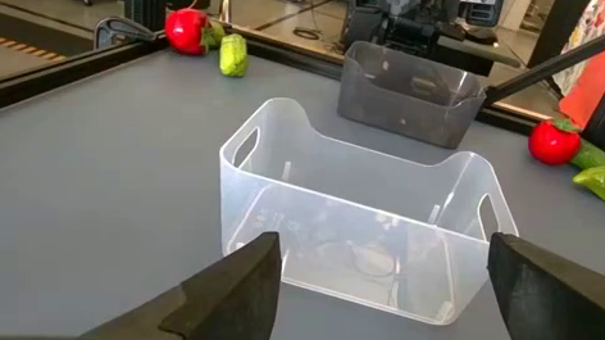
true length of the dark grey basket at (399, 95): 18.2 cm
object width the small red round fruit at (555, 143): 7.0 cm
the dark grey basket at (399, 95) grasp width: 11.1 cm
